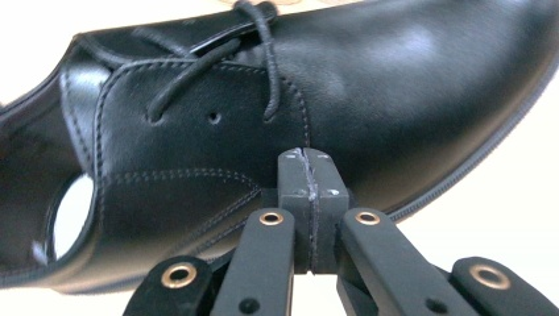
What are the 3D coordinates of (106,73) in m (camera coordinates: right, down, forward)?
(-0.055, -0.027, 0.090)

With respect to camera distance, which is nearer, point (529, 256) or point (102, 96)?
point (102, 96)

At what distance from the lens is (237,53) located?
3.83 inches

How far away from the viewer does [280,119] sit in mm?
105

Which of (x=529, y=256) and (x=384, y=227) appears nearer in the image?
(x=384, y=227)

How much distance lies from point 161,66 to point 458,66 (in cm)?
11.7

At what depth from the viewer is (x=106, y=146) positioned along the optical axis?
0.089m

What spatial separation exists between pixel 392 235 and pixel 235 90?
66 mm

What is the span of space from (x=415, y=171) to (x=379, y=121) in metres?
0.031

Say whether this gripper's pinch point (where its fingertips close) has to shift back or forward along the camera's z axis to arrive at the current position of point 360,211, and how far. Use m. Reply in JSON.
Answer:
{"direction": "back", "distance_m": 0.037}

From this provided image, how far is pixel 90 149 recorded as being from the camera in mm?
89

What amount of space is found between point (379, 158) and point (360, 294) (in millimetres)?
63

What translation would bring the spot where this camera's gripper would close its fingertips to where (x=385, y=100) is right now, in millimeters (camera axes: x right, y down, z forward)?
(38, -31, 12)

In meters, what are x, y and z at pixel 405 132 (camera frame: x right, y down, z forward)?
(0.059, -0.012, 0.132)

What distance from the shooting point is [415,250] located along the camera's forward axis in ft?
0.198

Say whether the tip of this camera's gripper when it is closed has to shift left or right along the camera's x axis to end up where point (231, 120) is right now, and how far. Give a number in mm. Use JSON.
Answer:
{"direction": "left", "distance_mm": 25}

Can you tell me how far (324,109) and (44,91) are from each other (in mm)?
99

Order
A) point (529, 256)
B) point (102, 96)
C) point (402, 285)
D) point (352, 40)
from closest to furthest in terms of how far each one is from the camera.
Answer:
1. point (402, 285)
2. point (102, 96)
3. point (352, 40)
4. point (529, 256)

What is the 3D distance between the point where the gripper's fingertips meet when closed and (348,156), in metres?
0.021

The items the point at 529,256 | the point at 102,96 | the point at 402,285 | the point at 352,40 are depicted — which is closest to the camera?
the point at 402,285

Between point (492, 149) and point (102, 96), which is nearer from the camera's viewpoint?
point (102, 96)

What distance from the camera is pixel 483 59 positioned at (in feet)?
0.436

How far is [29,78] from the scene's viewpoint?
272 mm

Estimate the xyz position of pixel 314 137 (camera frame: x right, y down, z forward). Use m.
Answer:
(0.014, -0.008, 0.110)

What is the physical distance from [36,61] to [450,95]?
35.6 centimetres

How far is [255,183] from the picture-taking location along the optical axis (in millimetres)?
109

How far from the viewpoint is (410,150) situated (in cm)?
13.0
